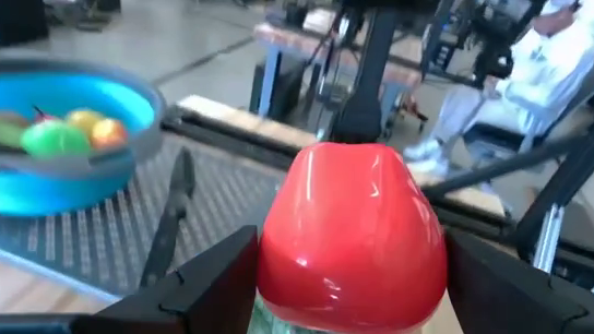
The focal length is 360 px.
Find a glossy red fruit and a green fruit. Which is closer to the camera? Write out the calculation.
Glossy red fruit: at (353, 265), depth ≈ 8.5 cm
Green fruit: at (51, 140), depth ≈ 27.6 cm
Depths: 8.5 < 27.6
Answer: glossy red fruit
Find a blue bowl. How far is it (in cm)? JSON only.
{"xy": [18, 185], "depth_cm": 25.3}
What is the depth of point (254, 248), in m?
0.097
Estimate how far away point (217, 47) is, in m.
3.806
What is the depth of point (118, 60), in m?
2.957
